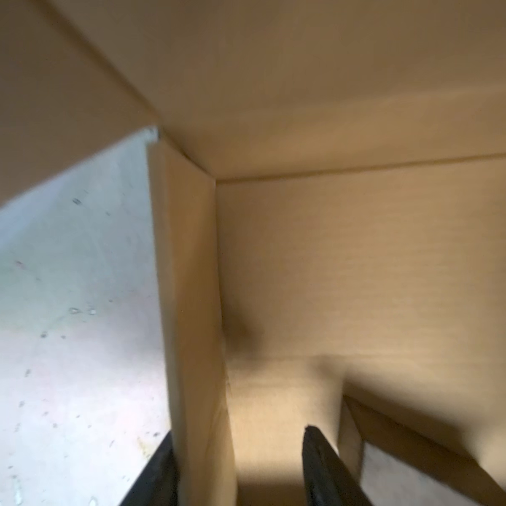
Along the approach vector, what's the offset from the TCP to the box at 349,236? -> 47 millimetres
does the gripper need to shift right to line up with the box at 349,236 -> Yes
